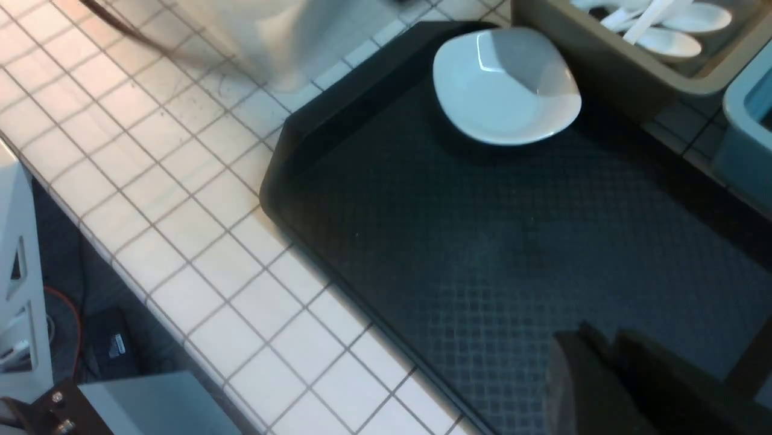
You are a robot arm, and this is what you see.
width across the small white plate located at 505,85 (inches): 4.8
